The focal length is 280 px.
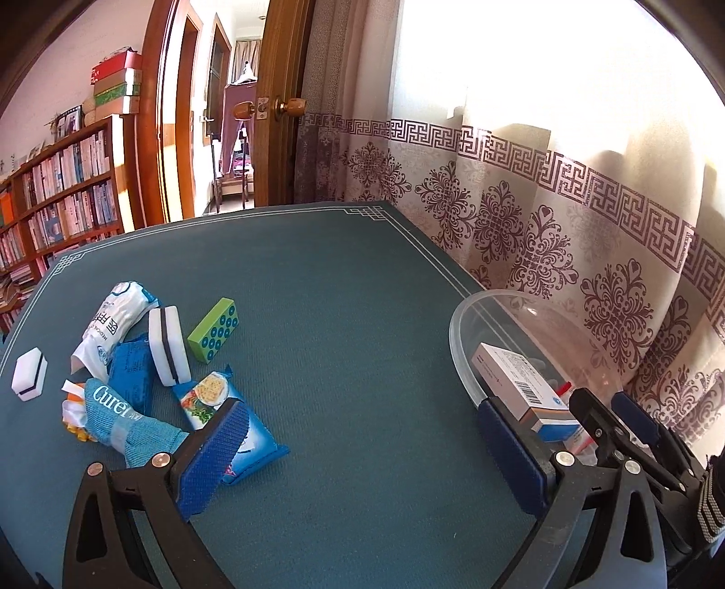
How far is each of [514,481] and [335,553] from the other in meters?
0.127

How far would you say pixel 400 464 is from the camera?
0.591 feet

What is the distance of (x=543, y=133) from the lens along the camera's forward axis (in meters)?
0.264

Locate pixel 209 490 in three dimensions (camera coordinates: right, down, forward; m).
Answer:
(-0.050, 0.055, 0.067)

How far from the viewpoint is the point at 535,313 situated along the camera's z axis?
1.027 feet

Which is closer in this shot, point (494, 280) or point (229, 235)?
point (229, 235)

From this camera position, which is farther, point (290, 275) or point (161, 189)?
point (161, 189)

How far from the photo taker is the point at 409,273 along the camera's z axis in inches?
14.54

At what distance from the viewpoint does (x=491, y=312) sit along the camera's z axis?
1.003 feet

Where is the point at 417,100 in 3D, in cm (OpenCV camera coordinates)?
(10.2, -42.8, 41.9)

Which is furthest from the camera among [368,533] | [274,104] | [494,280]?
[274,104]

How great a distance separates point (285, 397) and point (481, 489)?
0.168 m

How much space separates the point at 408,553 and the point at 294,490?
8.6cm

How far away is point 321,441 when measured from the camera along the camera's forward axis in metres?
0.187

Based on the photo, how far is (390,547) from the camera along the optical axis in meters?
0.133

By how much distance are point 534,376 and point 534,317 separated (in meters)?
0.134

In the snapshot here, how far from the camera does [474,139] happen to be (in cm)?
30.5
